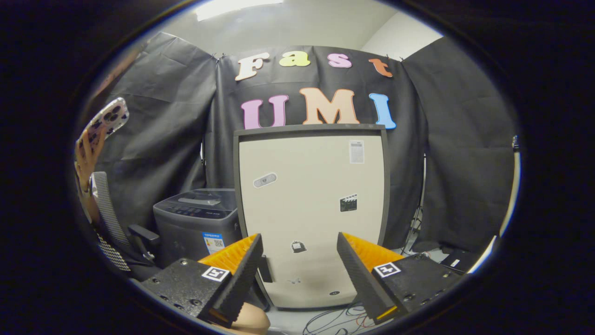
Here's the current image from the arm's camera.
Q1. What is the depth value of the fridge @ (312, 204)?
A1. The fridge @ (312, 204) has a depth from the camera of 31 cm.

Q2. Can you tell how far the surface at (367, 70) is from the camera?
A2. The camera sees the surface at (367, 70) at a depth of 75 cm.

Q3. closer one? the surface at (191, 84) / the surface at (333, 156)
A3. Of the two, the surface at (191, 84) and the surface at (333, 156), the one nearest the camera is the surface at (333, 156).

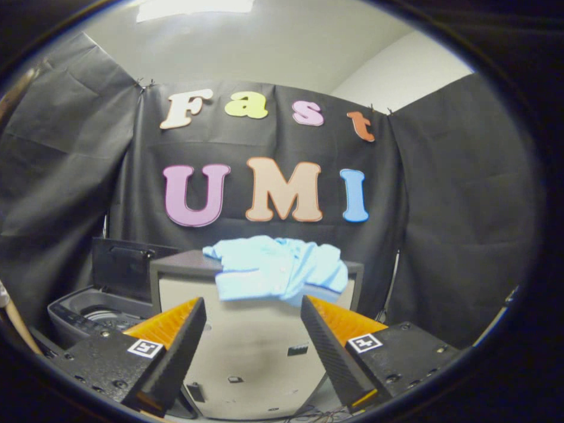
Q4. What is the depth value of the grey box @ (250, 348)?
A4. The grey box @ (250, 348) has a depth from the camera of 23 cm.

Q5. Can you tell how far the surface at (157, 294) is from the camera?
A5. The camera sees the surface at (157, 294) at a depth of 21 cm.

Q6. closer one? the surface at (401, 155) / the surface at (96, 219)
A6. Of the two, the surface at (401, 155) and the surface at (96, 219), the one nearest the camera is the surface at (96, 219).

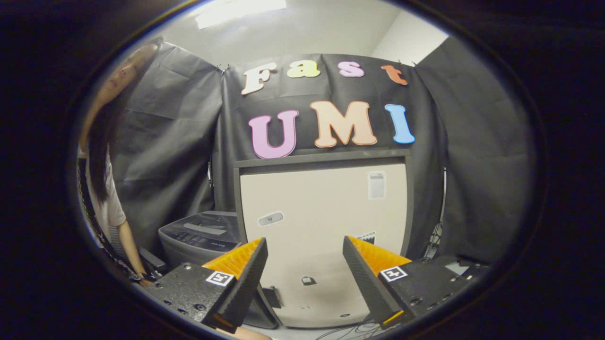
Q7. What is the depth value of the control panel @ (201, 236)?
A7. The control panel @ (201, 236) has a depth from the camera of 37 cm.

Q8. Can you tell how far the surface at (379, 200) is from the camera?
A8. The camera sees the surface at (379, 200) at a depth of 24 cm.

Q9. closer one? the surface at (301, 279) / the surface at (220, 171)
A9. Of the two, the surface at (301, 279) and the surface at (220, 171), the one nearest the camera is the surface at (301, 279).

